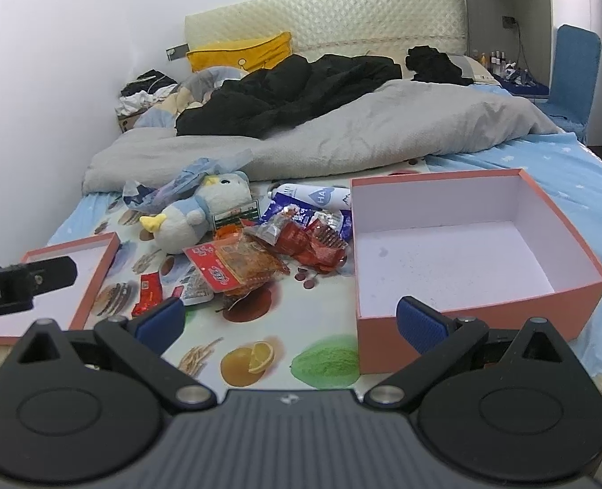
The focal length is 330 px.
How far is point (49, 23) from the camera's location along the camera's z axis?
3.217ft

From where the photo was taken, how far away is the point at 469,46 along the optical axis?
1.676 meters

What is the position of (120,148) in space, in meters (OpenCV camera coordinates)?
(-0.626, -0.324, 0.987)

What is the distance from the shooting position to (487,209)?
1.849 feet

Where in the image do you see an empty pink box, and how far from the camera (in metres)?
(464, 253), 0.534 metres

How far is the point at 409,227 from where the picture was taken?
1.995 ft

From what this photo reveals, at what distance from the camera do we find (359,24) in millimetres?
1660

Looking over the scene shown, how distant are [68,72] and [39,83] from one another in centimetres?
24.9

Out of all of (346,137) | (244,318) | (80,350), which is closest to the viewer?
(80,350)

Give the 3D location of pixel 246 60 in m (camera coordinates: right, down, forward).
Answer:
(-0.321, -1.081, 1.718)

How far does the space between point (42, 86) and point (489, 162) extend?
1799 millimetres

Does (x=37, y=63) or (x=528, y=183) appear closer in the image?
(x=528, y=183)

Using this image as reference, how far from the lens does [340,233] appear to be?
23.98 inches

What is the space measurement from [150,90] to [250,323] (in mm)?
1919

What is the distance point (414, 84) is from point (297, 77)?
15.24 inches

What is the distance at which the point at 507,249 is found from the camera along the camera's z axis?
0.519 metres

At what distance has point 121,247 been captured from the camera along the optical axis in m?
0.698

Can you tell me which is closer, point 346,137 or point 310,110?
point 346,137
